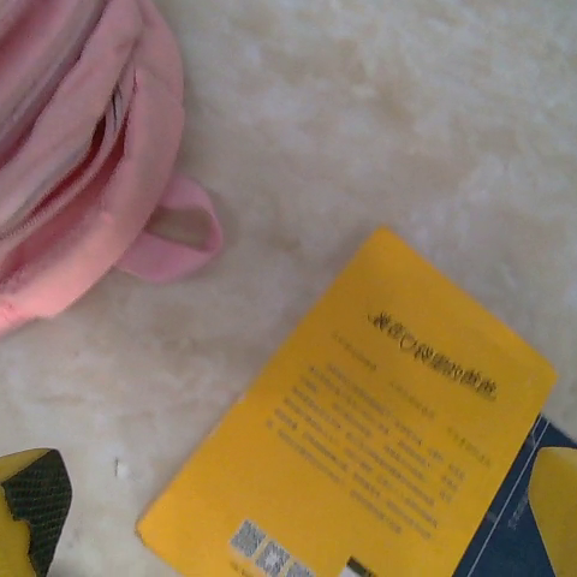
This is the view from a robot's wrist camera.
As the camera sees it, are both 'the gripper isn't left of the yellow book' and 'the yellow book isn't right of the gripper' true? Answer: No
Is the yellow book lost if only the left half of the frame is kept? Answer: Yes
